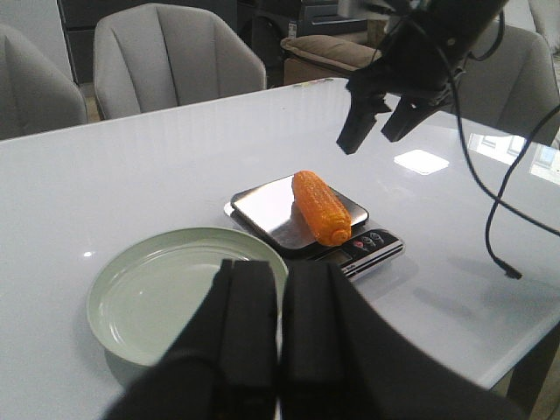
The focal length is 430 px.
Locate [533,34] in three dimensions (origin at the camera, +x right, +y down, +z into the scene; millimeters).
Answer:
(621, -384, 1064)

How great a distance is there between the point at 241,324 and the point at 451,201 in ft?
2.029

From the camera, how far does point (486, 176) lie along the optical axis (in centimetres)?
72.0

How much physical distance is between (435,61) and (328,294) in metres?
0.323

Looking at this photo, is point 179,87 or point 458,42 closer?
point 458,42

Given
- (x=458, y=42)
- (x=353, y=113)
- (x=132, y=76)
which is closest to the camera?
(x=458, y=42)

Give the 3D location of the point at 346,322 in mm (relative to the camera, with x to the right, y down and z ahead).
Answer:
(12, 25, 81)

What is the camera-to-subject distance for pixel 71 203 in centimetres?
61.4

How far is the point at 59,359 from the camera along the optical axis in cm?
38.6

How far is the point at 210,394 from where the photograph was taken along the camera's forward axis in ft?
0.208

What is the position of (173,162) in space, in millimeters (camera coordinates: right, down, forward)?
(-182, -48, 731)

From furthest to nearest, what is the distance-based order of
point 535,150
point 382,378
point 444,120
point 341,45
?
point 341,45, point 444,120, point 535,150, point 382,378

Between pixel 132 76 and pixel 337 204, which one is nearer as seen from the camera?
pixel 337 204

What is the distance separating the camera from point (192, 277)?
473 millimetres

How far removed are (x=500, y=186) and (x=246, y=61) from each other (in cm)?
79.7

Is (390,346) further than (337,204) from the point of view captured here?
No

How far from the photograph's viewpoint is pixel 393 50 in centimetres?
37.9

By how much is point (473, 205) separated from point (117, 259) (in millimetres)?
497

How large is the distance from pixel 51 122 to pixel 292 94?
571 mm

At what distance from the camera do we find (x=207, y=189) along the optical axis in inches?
25.83

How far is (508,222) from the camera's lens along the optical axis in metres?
0.602

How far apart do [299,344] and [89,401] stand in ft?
1.130

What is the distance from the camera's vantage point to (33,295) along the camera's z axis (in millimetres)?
454
